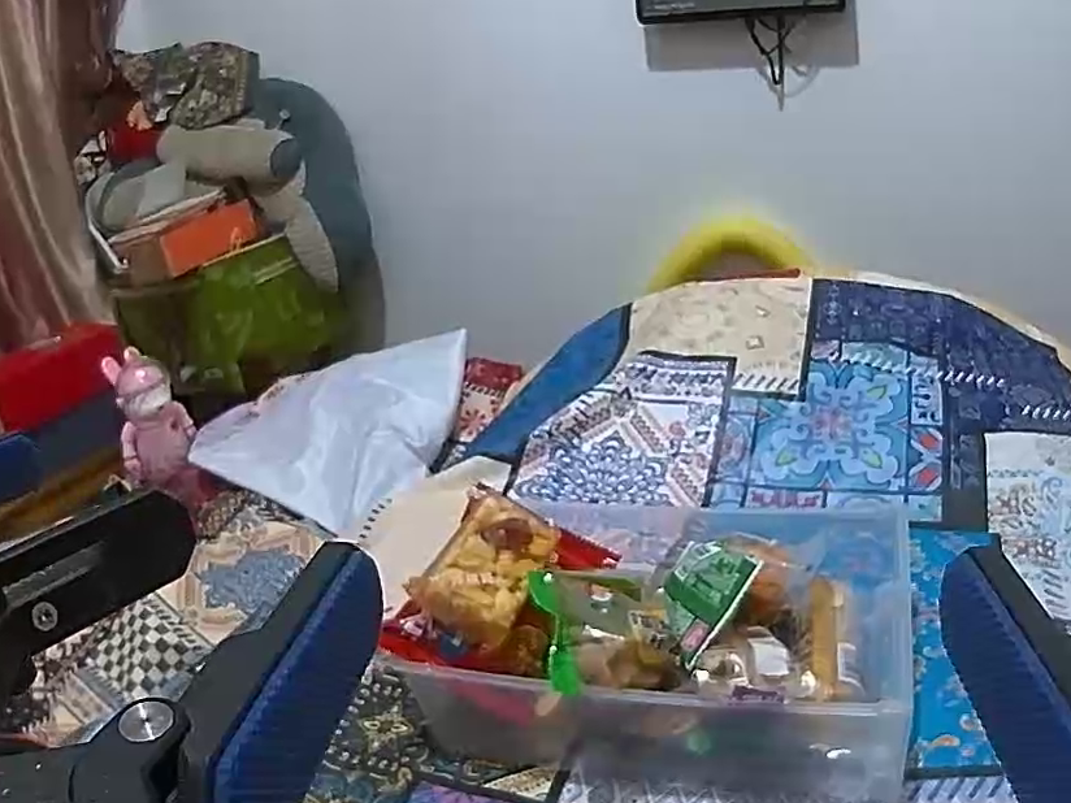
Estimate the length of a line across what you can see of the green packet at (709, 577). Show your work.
Actual size ≈ 5.0 cm
Edge pixels: (674, 637), (728, 546)
Size in pixels = √((728 - 674)² + (637 - 546)²) = 106 px
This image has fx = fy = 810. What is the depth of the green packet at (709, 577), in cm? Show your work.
Distance = focal length × actual size / size in pixels = 810 × 5.0 / 106 = 38.2 cm
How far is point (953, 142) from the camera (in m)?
1.40
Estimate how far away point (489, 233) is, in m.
1.77
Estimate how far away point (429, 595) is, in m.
0.37
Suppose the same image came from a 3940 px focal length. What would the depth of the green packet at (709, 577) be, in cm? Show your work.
Distance = focal length × actual size / size in pixels = 3940 × 5.0 / 106 = 185.8 cm
